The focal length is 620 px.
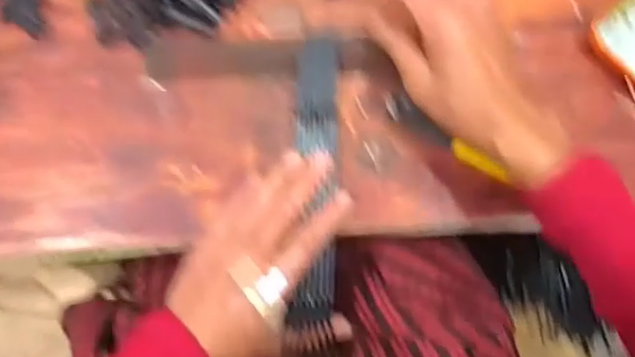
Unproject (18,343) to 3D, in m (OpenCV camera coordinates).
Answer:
(-0.423, 0.234, 0.884)

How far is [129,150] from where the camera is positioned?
1.572ft

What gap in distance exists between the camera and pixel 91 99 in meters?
0.486

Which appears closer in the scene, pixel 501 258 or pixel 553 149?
pixel 553 149

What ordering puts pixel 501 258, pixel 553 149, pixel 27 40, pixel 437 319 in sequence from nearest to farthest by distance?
pixel 553 149 → pixel 27 40 → pixel 437 319 → pixel 501 258

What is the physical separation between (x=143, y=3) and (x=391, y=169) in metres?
0.236

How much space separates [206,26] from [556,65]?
28.2cm

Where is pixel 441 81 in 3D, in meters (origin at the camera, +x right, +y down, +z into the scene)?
(0.083, -0.065, 0.417)

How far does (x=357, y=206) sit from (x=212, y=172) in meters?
0.114

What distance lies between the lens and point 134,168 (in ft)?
1.571

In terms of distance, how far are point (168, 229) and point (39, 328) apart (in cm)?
49.1

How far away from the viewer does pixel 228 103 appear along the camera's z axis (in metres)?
0.476

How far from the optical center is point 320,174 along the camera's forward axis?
0.471 meters

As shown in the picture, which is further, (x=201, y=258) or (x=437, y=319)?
(x=437, y=319)

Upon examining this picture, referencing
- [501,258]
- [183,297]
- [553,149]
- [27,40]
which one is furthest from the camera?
[501,258]

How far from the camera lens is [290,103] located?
490 millimetres

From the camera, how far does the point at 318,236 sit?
45.5 centimetres

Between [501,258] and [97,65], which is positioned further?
[501,258]

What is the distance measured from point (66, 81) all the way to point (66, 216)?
106 mm

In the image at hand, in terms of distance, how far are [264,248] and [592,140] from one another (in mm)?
277

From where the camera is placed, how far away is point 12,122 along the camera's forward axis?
478 mm

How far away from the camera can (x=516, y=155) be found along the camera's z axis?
400 millimetres

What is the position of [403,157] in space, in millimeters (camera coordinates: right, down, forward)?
(68, -17, 494)
